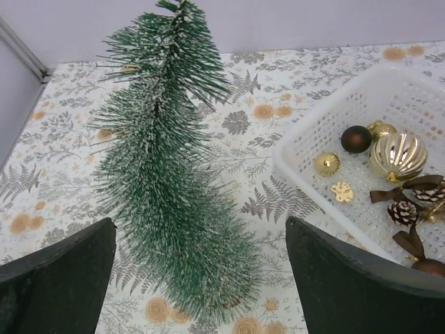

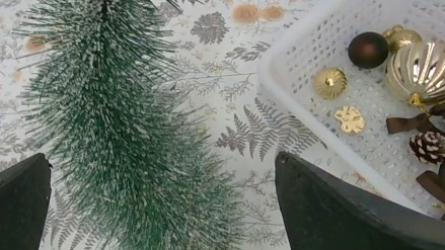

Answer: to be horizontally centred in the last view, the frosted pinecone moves left.
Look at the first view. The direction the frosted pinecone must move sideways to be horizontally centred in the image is left.
